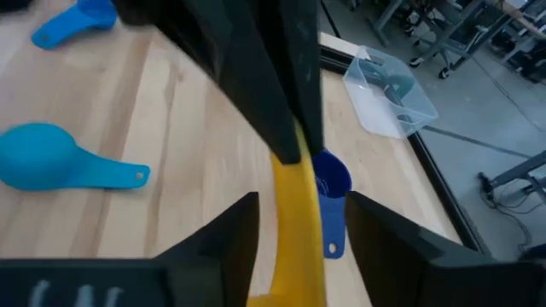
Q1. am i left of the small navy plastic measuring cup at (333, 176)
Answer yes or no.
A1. Yes

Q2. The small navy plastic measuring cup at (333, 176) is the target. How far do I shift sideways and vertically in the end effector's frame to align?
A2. Right: 65 mm; down: 94 mm

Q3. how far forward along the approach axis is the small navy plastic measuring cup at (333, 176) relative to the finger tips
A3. About 228 mm

